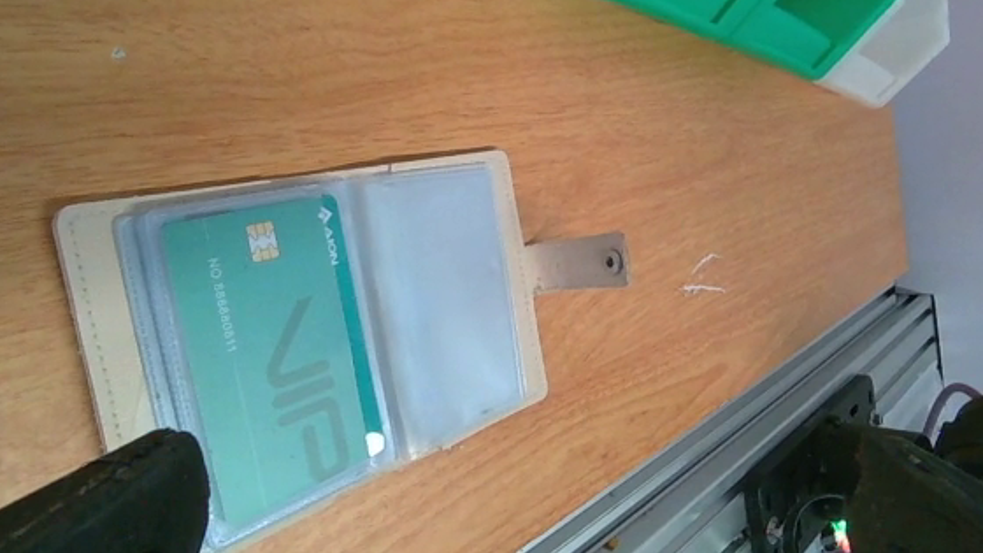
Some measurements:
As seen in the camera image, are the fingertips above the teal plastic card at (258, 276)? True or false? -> False.
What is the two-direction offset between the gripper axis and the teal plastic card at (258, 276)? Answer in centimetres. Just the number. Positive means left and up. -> [7.8, -2.7]
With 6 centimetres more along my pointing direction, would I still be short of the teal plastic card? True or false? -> True.
